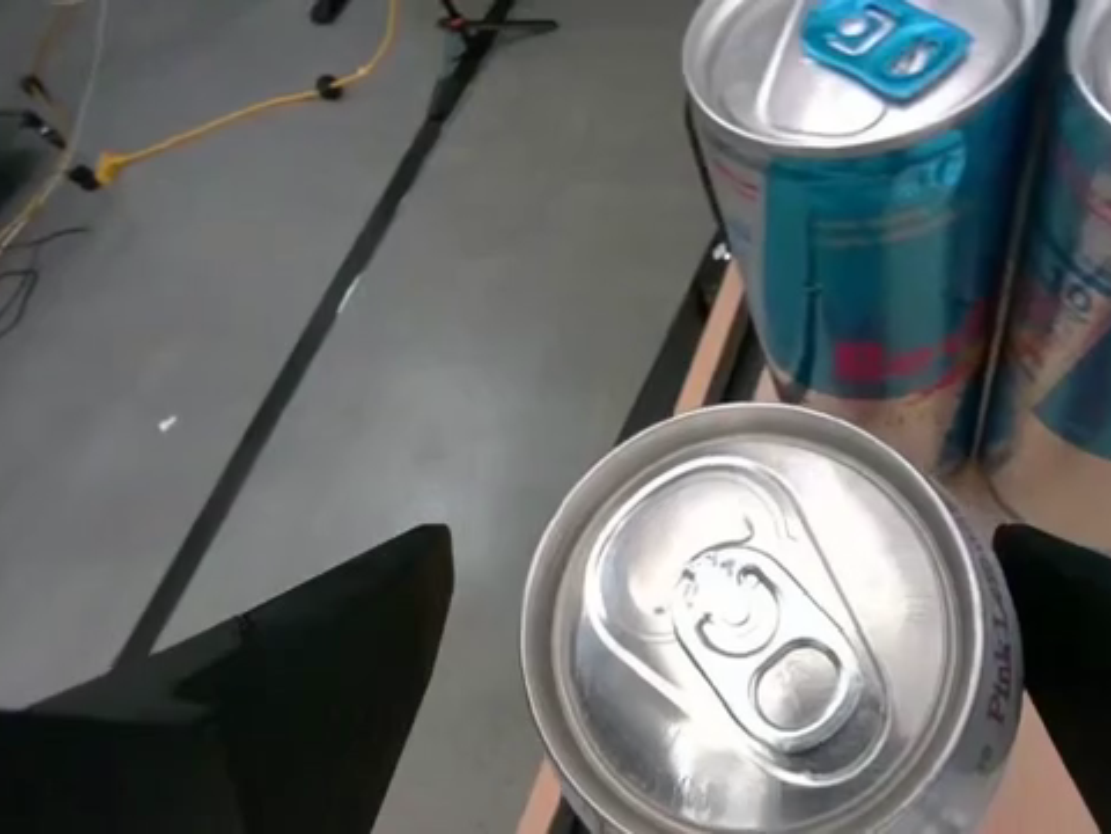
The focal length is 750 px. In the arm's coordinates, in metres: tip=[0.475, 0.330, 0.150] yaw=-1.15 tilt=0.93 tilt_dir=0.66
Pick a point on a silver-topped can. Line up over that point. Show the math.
Silver-topped can: at (764, 615)
Going straight down, the gripper lands at: (712, 555)
Gap right in the image ≈ 0.010 m
Gap up in the image ≈ -0.015 m
Image right, in the arm's axes = (cos(yaw), sin(yaw)) = (cos(-1.15), sin(-1.15)) = (0.408, -0.913)
Image up, in the arm's axes = (-sin(yaw), cos(yaw)) = (0.913, 0.408)
Move = gap right × image right + gap up × image up = 0.010 × (0.408, -0.913) + (-0.015) × (0.913, 0.408) = (-0.010, -0.015) m
Goal = tip + move = (0.475, 0.330) + (-0.010, -0.015) = (0.465, 0.315) m
Length of the move = √((-0.010)² + (-0.015)²) = 0.018 m
Lined up before the move (within 0.02 m)? 0.018 < 0.02, so yes
